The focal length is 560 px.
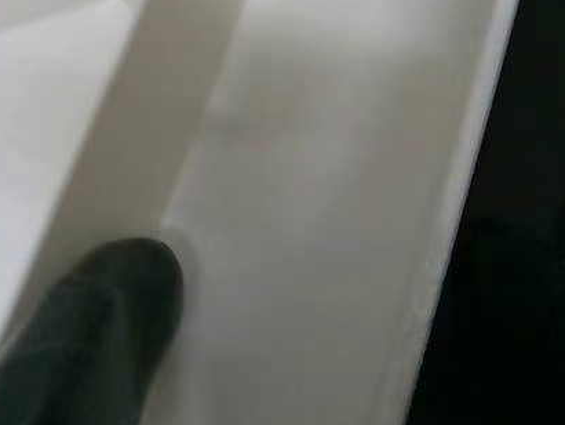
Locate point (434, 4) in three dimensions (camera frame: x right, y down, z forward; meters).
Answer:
(0.033, -0.045, 0.120)

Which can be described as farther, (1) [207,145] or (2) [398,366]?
(1) [207,145]

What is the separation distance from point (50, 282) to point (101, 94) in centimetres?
3.4

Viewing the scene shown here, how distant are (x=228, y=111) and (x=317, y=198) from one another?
0.03 meters

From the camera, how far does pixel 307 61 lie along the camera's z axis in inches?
4.90

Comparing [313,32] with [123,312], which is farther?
[313,32]

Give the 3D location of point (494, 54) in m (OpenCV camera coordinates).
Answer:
(0.031, -0.023, 0.081)

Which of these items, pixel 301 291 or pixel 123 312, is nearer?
pixel 123 312

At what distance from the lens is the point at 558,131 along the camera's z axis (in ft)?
0.35

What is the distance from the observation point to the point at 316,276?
104mm

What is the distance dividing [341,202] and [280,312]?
0.080 ft

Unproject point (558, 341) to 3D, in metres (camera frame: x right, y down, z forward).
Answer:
(0.035, 0.016, 0.069)

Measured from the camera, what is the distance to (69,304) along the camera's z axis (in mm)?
71

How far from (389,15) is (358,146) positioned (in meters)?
0.03

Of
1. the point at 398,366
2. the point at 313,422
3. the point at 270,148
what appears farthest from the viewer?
the point at 270,148

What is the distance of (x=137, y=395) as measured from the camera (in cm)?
8.7

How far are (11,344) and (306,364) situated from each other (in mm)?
50

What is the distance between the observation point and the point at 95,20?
0.499 ft

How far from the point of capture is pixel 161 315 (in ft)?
0.31

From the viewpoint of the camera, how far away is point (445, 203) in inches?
2.77

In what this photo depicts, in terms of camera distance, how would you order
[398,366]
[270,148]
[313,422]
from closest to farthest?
[398,366]
[313,422]
[270,148]

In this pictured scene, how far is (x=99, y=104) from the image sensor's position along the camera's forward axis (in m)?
0.10
